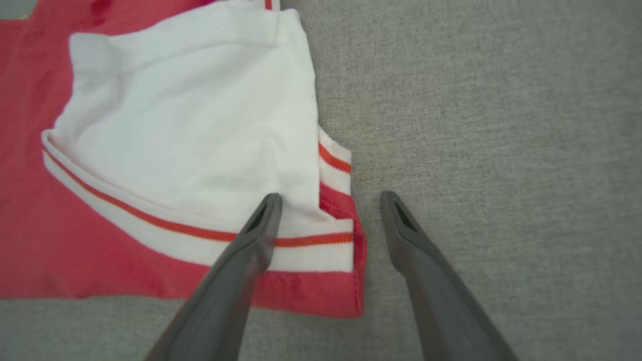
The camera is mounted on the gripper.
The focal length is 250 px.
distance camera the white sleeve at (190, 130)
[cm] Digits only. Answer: 11.8
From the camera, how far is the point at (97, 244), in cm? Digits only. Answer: 11.3
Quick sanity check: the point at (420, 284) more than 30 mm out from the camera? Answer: Yes.
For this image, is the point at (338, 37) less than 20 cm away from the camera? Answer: Yes.
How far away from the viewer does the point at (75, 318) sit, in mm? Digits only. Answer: 122
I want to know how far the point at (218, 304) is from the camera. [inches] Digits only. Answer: 2.4
